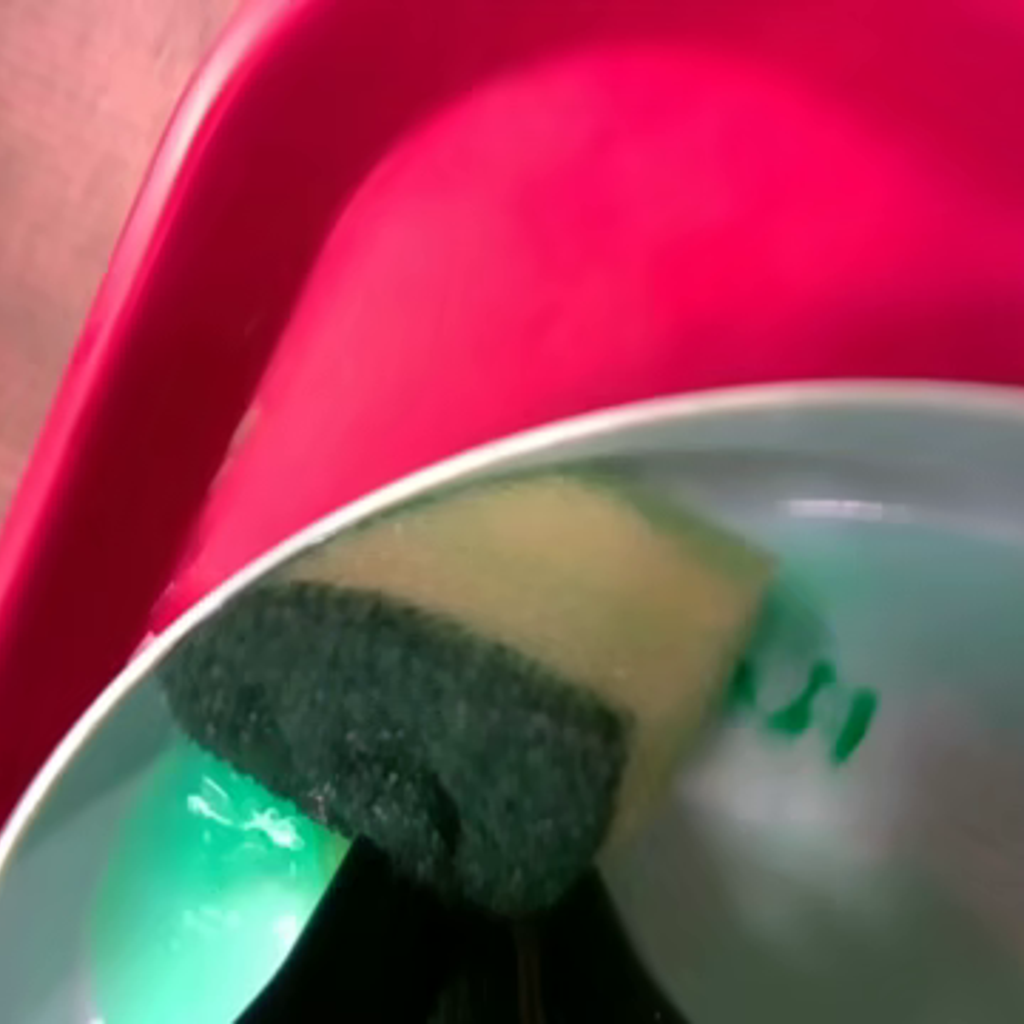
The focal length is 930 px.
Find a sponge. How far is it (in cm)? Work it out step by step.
Location: (456, 684)
Endpoints: (347, 832), (577, 473)
Span in the image = √((577 - 347)² + (832 - 473)²) = 426 px
True span ≈ 3.8 cm
Distance from the camera = focal length · true span / span in the image = 930 · 3.8 / 426 = 8.3 cm
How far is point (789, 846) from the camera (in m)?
0.10
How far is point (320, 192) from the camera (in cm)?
9.8
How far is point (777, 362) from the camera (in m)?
0.10
